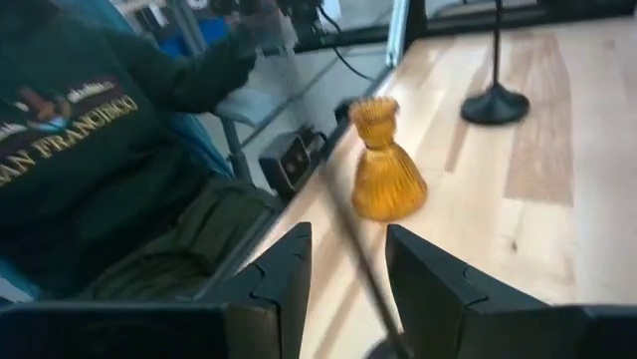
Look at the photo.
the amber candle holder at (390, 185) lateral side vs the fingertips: right
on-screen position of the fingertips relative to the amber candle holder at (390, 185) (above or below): below
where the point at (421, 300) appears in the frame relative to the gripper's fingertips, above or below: below
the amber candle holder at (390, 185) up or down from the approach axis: down
